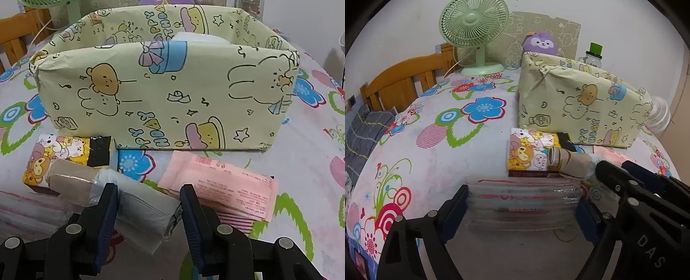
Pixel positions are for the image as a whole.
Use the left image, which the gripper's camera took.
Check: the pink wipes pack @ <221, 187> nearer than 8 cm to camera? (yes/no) No.
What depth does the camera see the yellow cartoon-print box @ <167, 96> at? Approximately 13.5 cm.
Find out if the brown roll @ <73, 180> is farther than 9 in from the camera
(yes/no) No.
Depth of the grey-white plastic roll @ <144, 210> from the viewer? Approximately 11.1 cm.
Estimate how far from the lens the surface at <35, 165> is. Approximately 14.0 cm.
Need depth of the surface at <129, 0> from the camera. Approximately 50.0 cm.
